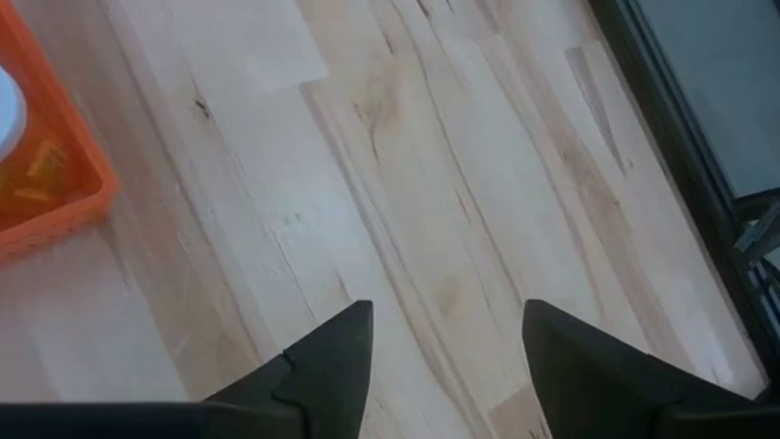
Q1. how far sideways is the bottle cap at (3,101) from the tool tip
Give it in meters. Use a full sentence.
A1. The left/right gap between the gripper fingers and the bottle cap at (3,101) measures 0.140 meters left.

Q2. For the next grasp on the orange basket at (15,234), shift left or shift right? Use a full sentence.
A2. Relative to the gripper, the orange basket at (15,234) is on the left.

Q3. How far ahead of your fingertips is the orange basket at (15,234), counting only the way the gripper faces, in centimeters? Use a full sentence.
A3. Looking down the gripper's axis, the fingertips are behind the orange basket at (15,234) by 3.6 centimeters.

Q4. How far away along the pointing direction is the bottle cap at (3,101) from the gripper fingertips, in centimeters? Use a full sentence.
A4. To be level with the bottle cap at (3,101), the gripper must still advance 4.7 centimeters.

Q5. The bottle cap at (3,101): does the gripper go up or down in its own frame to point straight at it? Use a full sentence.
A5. To aim directly at the bottle cap at (3,101), the end effector must shift, in its own frame, up.

